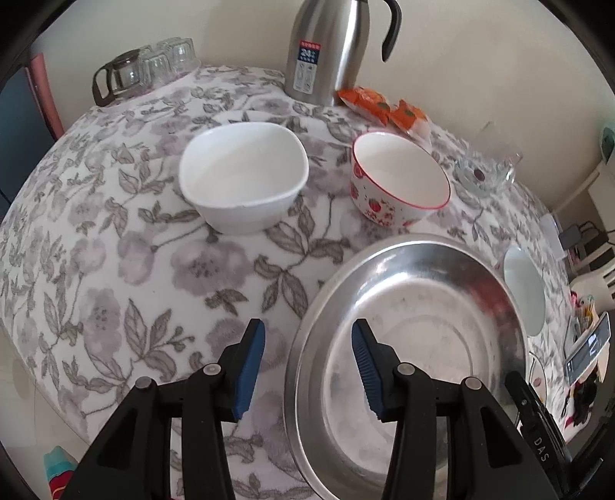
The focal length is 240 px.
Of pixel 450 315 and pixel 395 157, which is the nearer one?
pixel 450 315

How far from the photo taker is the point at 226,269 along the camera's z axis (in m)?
0.201

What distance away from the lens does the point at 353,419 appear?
13.7 cm

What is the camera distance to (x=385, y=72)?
14.01 inches

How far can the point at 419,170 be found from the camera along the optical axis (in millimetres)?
240

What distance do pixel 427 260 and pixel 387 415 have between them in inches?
5.80

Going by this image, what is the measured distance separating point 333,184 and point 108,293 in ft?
0.890

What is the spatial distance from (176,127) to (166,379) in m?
0.336

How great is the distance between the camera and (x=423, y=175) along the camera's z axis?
23.7cm

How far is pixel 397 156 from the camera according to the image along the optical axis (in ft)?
0.813

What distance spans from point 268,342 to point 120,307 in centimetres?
14.8

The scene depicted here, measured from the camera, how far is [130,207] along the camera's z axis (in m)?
0.210

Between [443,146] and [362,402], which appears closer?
[362,402]

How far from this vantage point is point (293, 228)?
0.228m

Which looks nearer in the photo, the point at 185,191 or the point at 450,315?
the point at 185,191

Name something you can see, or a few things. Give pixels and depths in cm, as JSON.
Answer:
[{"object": "flowered cloth", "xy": [116, 250], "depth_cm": 18.9}]

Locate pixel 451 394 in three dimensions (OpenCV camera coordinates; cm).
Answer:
(5.3, 4.8, 6.5)

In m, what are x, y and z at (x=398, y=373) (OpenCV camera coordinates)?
(0.033, 0.039, 0.073)
